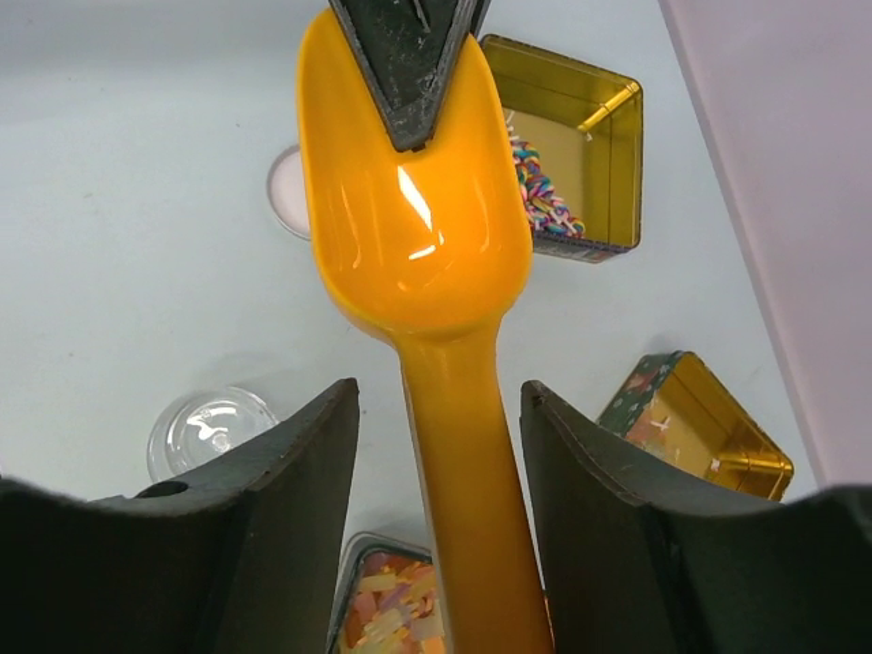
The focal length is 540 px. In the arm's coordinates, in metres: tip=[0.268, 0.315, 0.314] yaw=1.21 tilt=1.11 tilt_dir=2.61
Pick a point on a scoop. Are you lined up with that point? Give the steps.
Scoop: pixel (423, 244)
Where the gripper would land if lowered straight down: (437, 390)
Error right in the picture: about -0.004 m
Error up in the picture: about 0.044 m
Picture right, in the arm's axes = (cos(yaw), sin(yaw)) = (cos(1.21), sin(1.21)) = (0.353, 0.936)
Picture up, in the arm's axes = (-sin(yaw), cos(yaw)) = (-0.936, 0.353)
Move = error right * picture right + error up * picture up = -0.004 * (0.353, 0.936) + 0.044 * (-0.936, 0.353) = (-0.043, 0.012) m
Goal = tip + move = (0.268, 0.315) + (-0.043, 0.012) = (0.225, 0.327) m
Distance to move = sqrt((-0.043)^2 + 0.012^2) = 0.045 m
Lined up (within 0.02 m)? 0.045 >= 0.02, so no
